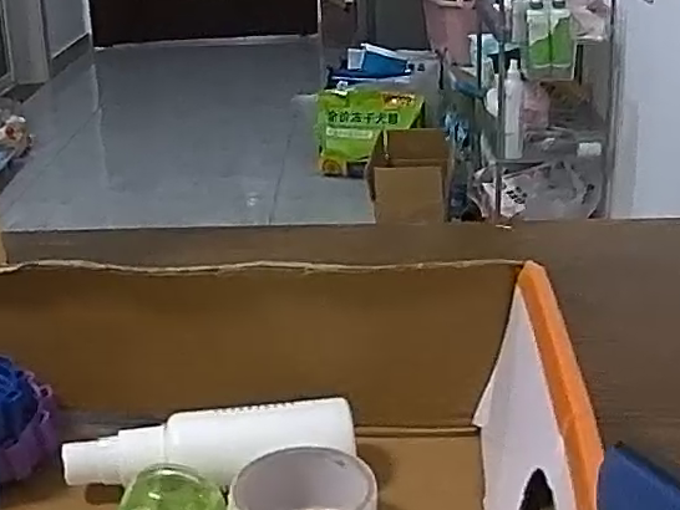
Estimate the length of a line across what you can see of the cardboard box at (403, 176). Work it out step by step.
Actual span ≈ 18.3 cm
Opposite edges: (368, 176), (450, 176)
Apparent span = 450 - 368 = 82 px
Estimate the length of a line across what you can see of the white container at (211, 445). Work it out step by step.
Actual span ≈ 9.6 cm
Opposite edges: (63, 464), (353, 435)
Apparent span = √((353 - 63)² + (464 - 435)²) = 291 px
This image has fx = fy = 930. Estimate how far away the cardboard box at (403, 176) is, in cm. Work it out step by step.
Distance from the camera = focal length × actual span / apparent span = 930 × 18.3 / 82 = 207.5 cm
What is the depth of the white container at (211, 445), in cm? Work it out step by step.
Distance from the camera = focal length × actual span / apparent span = 930 × 9.6 / 291 = 30.7 cm
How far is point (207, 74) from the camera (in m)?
4.061
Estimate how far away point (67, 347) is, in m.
0.331
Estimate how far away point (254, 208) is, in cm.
265.5
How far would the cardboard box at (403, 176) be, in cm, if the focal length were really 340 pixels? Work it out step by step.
Distance from the camera = focal length × actual span / apparent span = 340 × 18.3 / 82 = 75.9 cm
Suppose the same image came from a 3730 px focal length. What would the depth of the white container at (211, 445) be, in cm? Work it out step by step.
Distance from the camera = focal length × actual span / apparent span = 3730 × 9.6 / 291 = 123.1 cm
